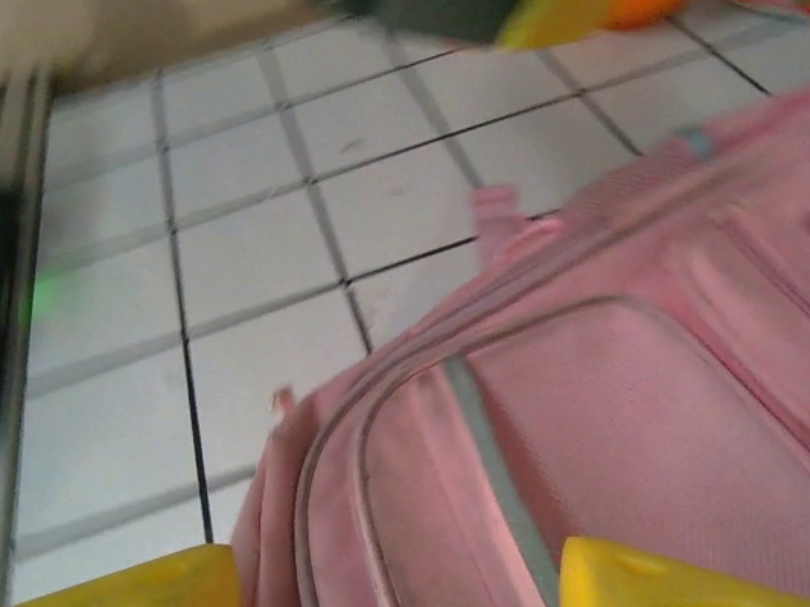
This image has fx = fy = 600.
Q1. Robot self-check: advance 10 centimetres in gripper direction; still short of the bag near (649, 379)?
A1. Yes.

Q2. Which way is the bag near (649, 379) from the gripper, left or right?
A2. Right.

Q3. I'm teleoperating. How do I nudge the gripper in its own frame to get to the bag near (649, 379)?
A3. 9.7 centimetres to the right, 3.7 centimetres down, 12.8 centimetres forward.

